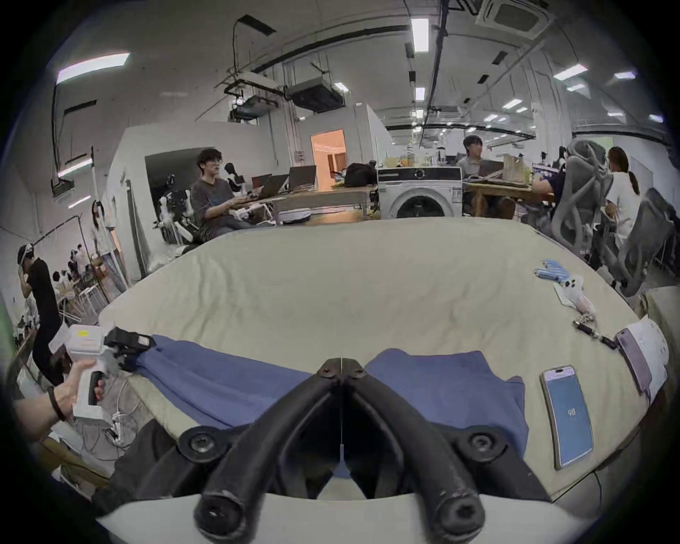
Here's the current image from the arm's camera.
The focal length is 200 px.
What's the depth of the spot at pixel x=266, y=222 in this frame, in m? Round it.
2.3 m
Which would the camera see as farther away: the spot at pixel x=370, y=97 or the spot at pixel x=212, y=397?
the spot at pixel x=370, y=97
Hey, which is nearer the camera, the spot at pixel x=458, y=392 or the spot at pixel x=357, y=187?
the spot at pixel x=458, y=392
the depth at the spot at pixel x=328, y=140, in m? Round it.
5.6 m
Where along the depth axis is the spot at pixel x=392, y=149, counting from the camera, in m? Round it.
6.9 m
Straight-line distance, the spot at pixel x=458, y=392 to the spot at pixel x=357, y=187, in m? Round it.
1.3 m
